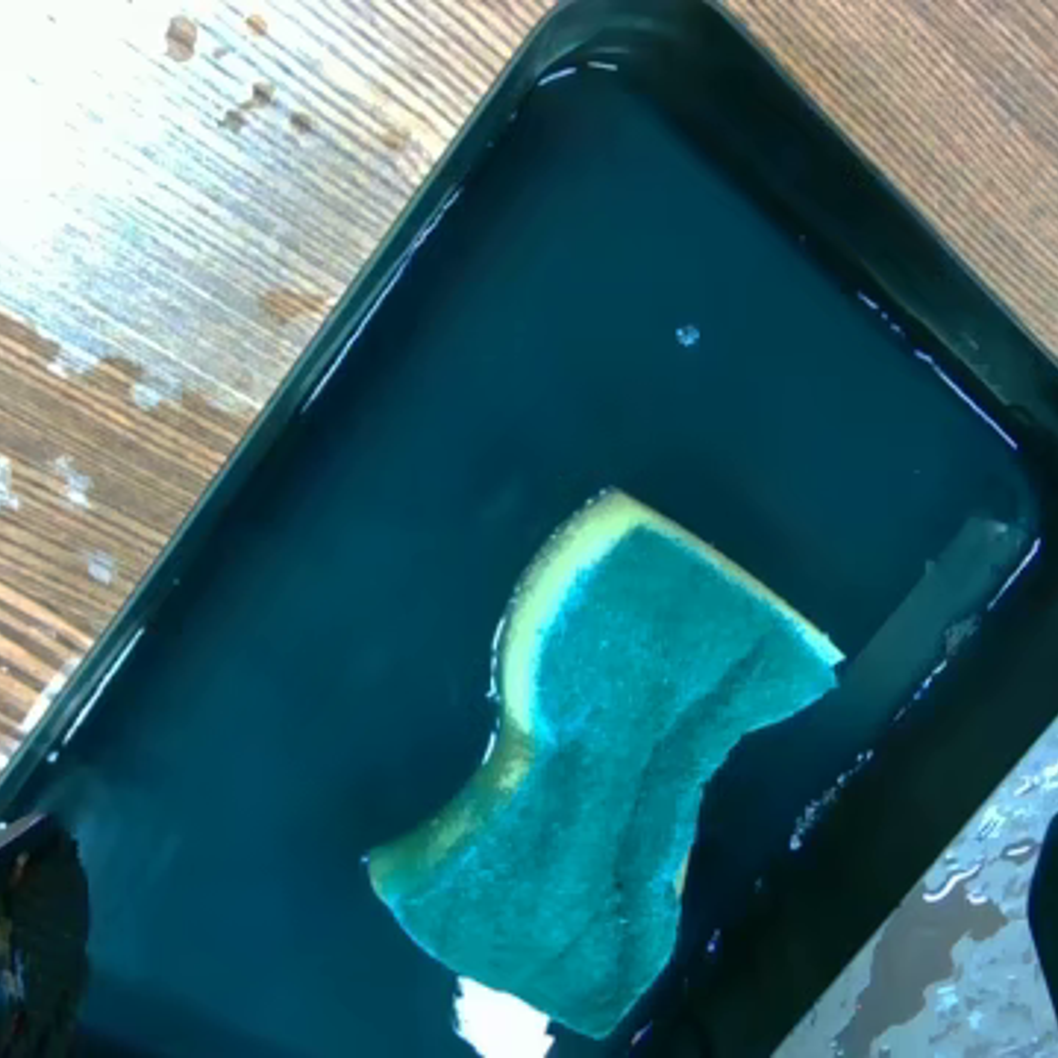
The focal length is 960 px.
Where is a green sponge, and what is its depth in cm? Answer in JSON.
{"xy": [659, 656], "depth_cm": 20.6}
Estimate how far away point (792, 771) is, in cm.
25.3
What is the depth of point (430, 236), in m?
0.200
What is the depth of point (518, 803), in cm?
21.0
